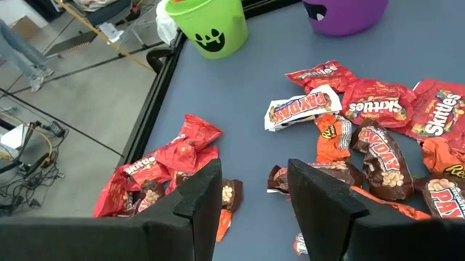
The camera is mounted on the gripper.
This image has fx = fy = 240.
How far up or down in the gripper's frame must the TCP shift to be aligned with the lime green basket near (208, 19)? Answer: 0.102 m up
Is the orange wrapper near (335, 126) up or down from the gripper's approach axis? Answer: down
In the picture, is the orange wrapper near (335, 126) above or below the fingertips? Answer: above
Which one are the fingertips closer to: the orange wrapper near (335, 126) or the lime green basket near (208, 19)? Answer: orange wrapper
